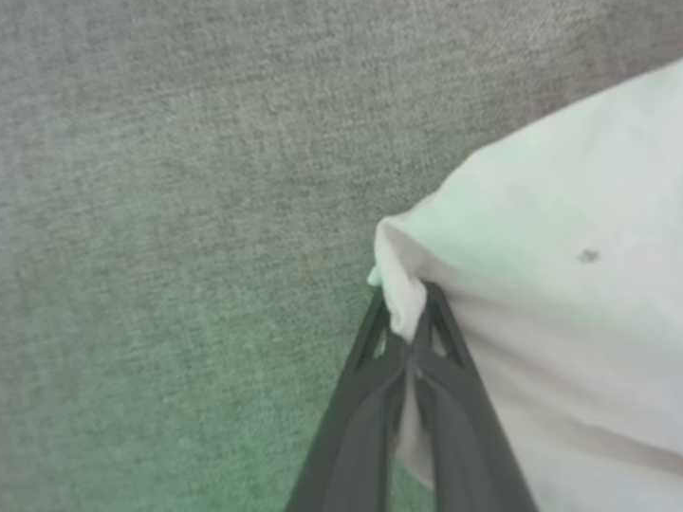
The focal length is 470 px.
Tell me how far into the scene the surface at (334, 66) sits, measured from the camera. about 9.6 cm
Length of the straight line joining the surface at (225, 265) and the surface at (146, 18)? about 5.7 cm
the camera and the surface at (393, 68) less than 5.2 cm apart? no
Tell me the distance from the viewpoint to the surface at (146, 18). about 10.5 cm
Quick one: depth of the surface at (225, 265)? about 10.4 cm
